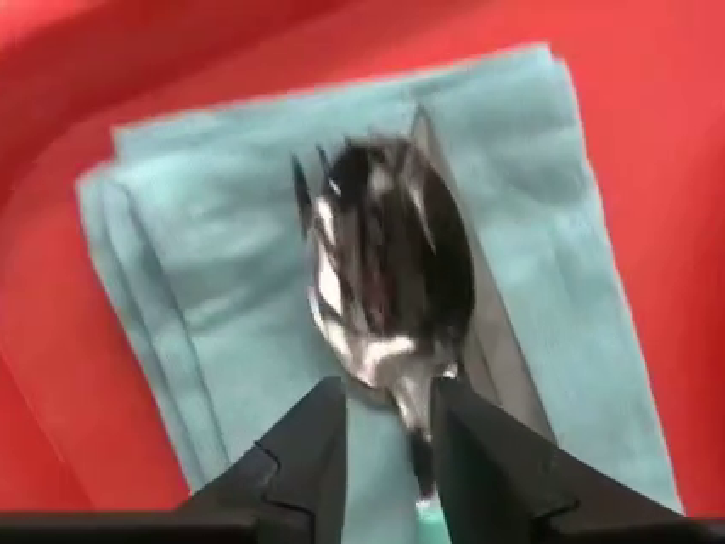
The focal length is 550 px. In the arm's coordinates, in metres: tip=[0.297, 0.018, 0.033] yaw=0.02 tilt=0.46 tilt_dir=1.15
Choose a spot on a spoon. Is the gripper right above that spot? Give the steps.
Spoon: pixel (381, 220)
Spot straight below the gripper: (366, 396)
Error right in the picture ≈ 0.003 m
Error up in the picture ≈ 0.042 m
Picture right, in the arm's axes = (cos(yaw), sin(yaw)) = (cos(0.02), sin(0.02)) = (1.000, 0.020)
Picture up, in the arm's axes = (-sin(yaw), cos(yaw)) = (-0.020, 1.000)
Move = error right × picture right + error up × picture up = 0.003 × (1.000, 0.020) + 0.042 × (-0.020, 1.000) = (0.002, 0.042) m
New position = tip + move = (0.297, 0.018) + (0.002, 0.042) = (0.299, 0.060) m
Distance to move = √(0.002² + 0.042²) = 0.042 m
Lined up (within 0.02 m)? 0.042 ≥ 0.02, so no
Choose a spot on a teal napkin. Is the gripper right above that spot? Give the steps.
Teal napkin: pixel (189, 206)
Spot straight below the gripper: (366, 396)
Error right in the picture ≈ -0.042 m
Error up in the picture ≈ 0.044 m
Picture right, in the arm's axes = (cos(yaw), sin(yaw)) = (cos(0.02), sin(0.02)) = (1.000, 0.020)
Picture up, in the arm's axes = (-sin(yaw), cos(yaw)) = (-0.020, 1.000)
Move = error right × picture right + error up × picture up = -0.042 × (1.000, 0.020) + 0.044 × (-0.020, 1.000) = (-0.043, 0.043) m
New position = tip + move = (0.297, 0.018) + (-0.043, 0.043) = (0.254, 0.061) m
Distance to move = √((-0.043)² + 0.043²) = 0.061 m
Lined up (within 0.02 m)? 0.061 ≥ 0.02, so no
